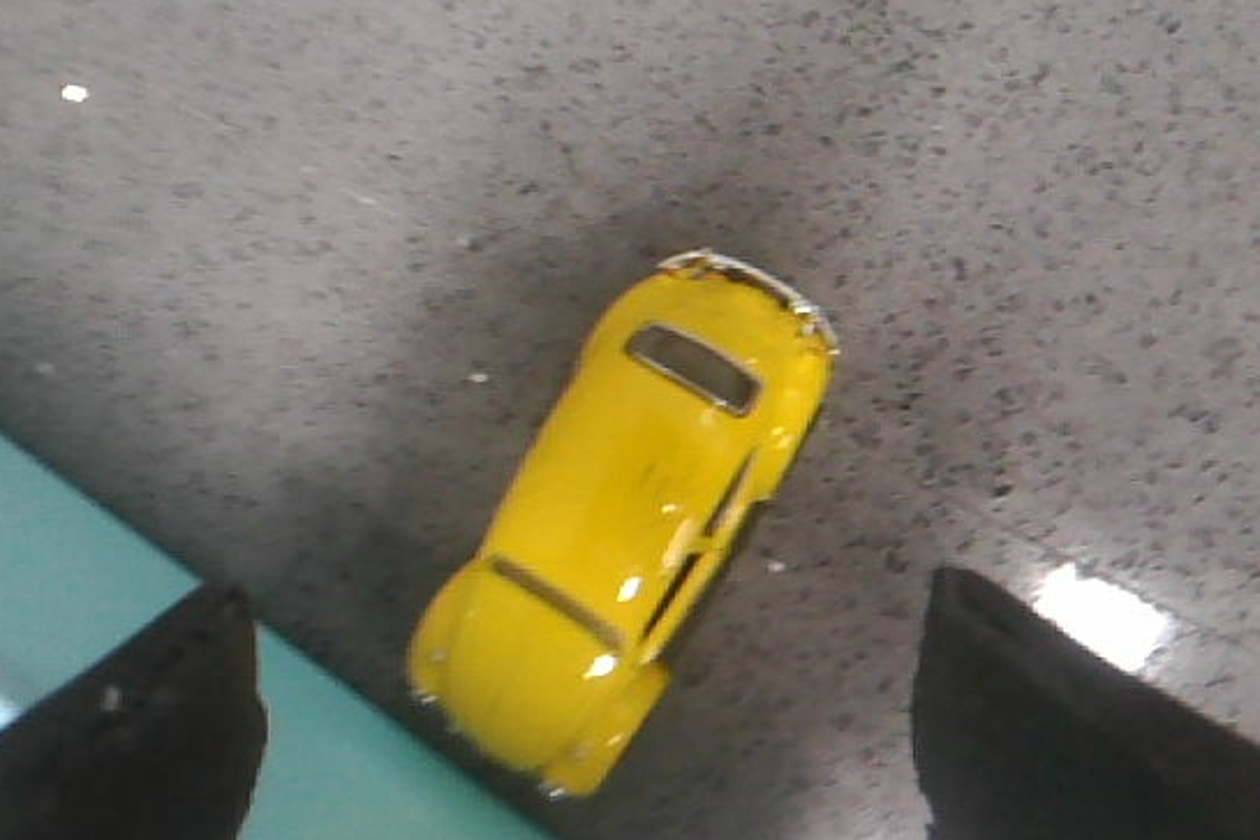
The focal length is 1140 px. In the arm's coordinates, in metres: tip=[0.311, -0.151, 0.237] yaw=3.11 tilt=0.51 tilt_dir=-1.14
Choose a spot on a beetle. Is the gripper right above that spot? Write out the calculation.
Beetle: at (623, 517)
Where the gripper would land: (681, 621)
Gap right in the picture ≈ -0.010 m
Gap up in the picture ≈ 0.019 m
Picture right, in the arm's axes = (cos(yaw), sin(yaw)) = (cos(3.11), sin(3.11)) = (-1.000, 0.032)
Picture up, in the arm's axes = (-sin(yaw), cos(yaw)) = (-0.032, -1.000)
Move = gap right × picture right + gap up × picture up = -0.010 × (-1.000, 0.032) + 0.019 × (-0.032, -1.000) = (0.009, -0.019) m
Goal = tip + move = (0.311, -0.151) + (0.009, -0.019) = (0.320, -0.170) m
Length of the move = √(0.009² + (-0.019)²) = 0.021 m
Lined up (within 0.02 m)? 0.021 ≥ 0.02, so no
